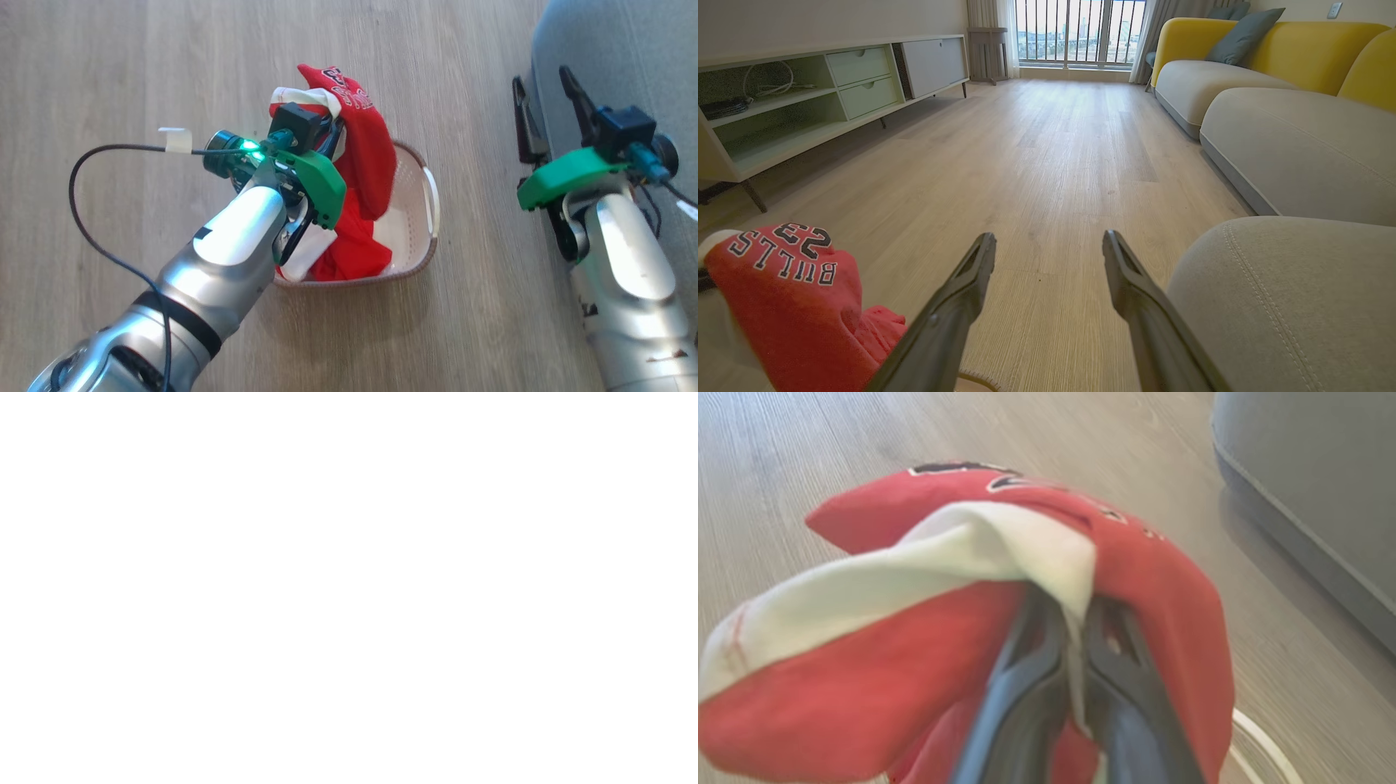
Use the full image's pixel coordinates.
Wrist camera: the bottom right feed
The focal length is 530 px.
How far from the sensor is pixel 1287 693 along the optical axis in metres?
0.564

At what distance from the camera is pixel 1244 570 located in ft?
2.137

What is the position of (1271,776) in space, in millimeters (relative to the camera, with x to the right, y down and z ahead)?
(155, 130, 374)

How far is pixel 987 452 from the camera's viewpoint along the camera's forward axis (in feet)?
2.484

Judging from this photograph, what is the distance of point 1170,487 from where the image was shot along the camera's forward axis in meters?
0.729

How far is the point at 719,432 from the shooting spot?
31.79 inches

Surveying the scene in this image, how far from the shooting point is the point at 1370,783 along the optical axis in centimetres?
51.1

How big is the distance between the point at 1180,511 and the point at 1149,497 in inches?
1.88

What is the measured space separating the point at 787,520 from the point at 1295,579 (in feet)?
2.148

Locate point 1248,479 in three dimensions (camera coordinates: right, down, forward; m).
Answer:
(0.225, -0.121, 0.570)

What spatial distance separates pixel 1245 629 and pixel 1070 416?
42.9 cm

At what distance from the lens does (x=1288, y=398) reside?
0.474 meters

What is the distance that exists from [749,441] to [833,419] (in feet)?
0.399

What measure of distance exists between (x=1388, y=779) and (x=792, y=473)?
0.814 meters

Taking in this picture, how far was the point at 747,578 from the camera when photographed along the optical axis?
0.664m

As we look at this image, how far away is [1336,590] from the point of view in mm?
555

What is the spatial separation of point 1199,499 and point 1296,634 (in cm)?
22.5

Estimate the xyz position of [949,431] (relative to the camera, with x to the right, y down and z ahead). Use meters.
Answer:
(-0.151, -0.239, 0.802)
